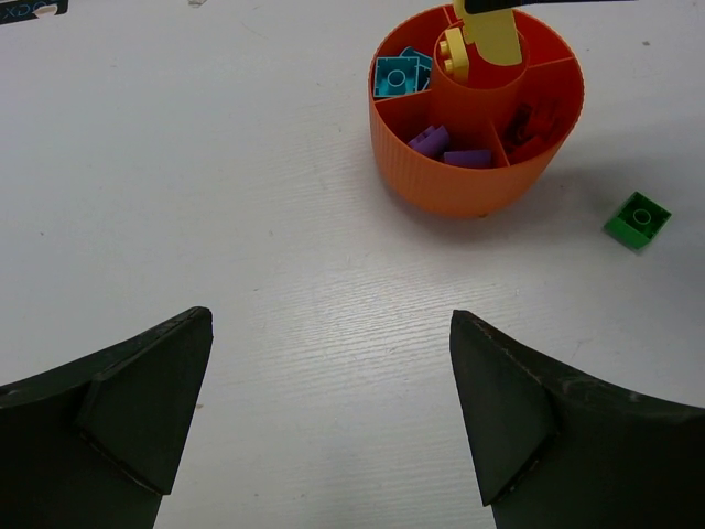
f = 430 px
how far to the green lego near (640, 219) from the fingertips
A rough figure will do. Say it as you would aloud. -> Thirty-two centimetres
